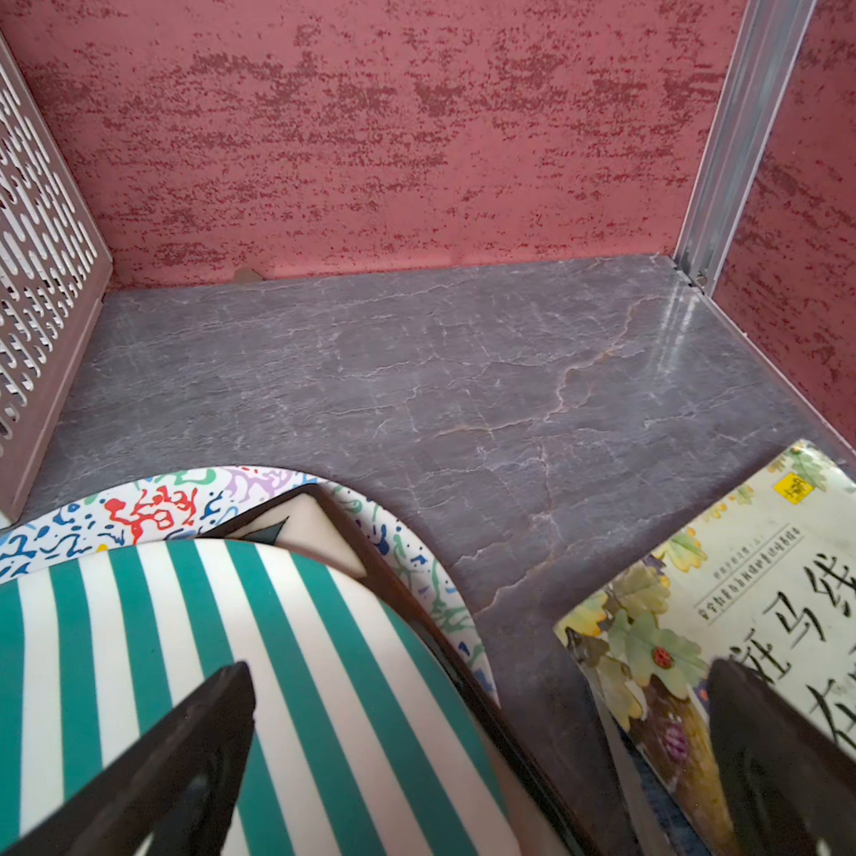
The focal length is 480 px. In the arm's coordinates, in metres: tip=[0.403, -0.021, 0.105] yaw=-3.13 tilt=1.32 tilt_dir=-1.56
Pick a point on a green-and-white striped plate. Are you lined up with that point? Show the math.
Green-and-white striped plate: at (93, 668)
Spot straight below the gripper: (477, 783)
Error right in the picture ≈ -0.131 m
Error up in the picture ≈ 0.032 m
Picture right, in the arm's axes = (cos(yaw), sin(yaw)) = (cos(-3.13), sin(-3.13)) = (-1.000, -0.012)
Picture up, in the arm's axes = (-sin(yaw), cos(yaw)) = (0.012, -1.000)
Move = error right * picture right + error up * picture up = -0.131 * (-1.000, -0.012) + 0.032 * (0.012, -1.000) = (0.131, -0.030) m
New position = tip + move = (0.403, -0.021) + (0.131, -0.030) = (0.534, -0.051) m
Distance to move = sqrt(0.131^2 + (-0.030)^2) = 0.134 m
Lined up (within 0.02 m)? 0.134 >= 0.02, so no
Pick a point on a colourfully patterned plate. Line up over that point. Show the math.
Colourfully patterned plate: at (151, 511)
Spot straight below the gripper: (477, 783)
Error right in the picture ≈ -0.155 m
Error up in the picture ≈ 0.106 m
Picture right, in the arm's axes = (cos(yaw), sin(yaw)) = (cos(-3.13), sin(-3.13)) = (-1.000, -0.012)
Picture up, in the arm's axes = (-sin(yaw), cos(yaw)) = (0.012, -1.000)
Move = error right * picture right + error up * picture up = -0.155 * (-1.000, -0.012) + 0.106 * (0.012, -1.000) = (0.156, -0.104) m
New position = tip + move = (0.403, -0.021) + (0.156, -0.104) = (0.559, -0.125) m
Distance to move = sqrt(0.156^2 + (-0.104)^2) = 0.187 m
Lined up before the move (within 0.02 m)? 0.187 >= 0.02, so no
